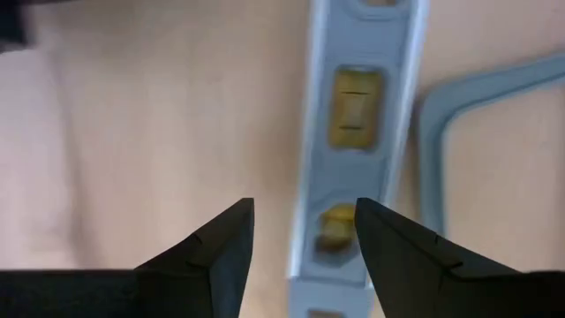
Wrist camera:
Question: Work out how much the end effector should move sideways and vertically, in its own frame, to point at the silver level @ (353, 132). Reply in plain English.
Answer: The sideways and vertical offset from the gripper's axis to the silver level @ (353, 132) is 0.018 m to the right and 0.027 m up.

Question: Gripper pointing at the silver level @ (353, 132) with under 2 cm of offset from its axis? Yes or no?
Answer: No.

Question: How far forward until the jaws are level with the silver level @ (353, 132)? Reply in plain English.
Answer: The axial distance from the jaws to the silver level @ (353, 132) is 0.017 m.

